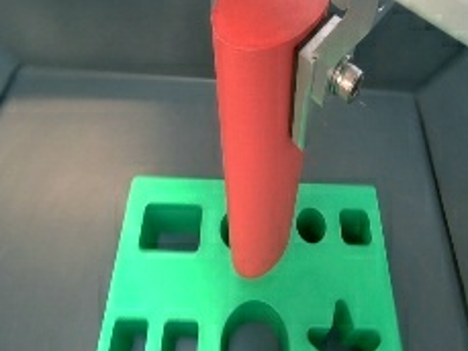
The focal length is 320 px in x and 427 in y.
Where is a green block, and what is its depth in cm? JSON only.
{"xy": [176, 301], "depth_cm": 25.6}
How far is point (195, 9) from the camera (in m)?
0.373
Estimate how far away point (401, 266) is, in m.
0.324
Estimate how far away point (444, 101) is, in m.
0.382
